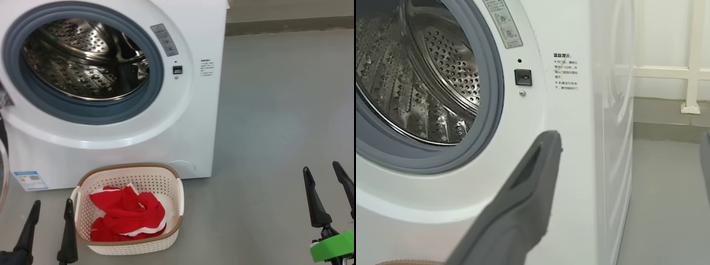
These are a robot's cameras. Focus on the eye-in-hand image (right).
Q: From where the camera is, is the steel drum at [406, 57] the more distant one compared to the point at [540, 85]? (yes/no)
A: Yes
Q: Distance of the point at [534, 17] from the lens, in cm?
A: About 42.3 cm.
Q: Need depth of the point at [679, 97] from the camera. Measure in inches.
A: Its depth is about 54.6 in.
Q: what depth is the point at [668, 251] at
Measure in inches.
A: That's 30.9 in.
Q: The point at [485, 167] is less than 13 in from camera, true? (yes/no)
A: No
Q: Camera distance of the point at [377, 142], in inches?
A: Looks like 25.8 in.
